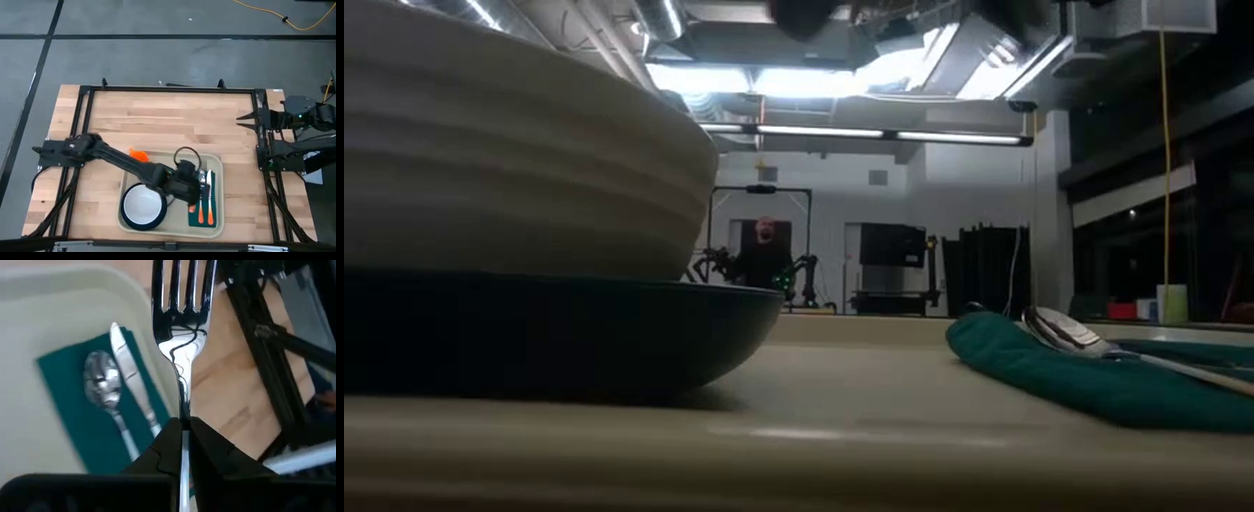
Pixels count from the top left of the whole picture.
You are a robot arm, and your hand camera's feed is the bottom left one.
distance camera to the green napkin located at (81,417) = 24 centimeters
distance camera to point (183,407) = 10 centimeters
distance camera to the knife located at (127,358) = 28 centimeters
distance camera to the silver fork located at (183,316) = 10 centimeters
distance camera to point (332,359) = 37 centimeters
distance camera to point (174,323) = 10 centimeters
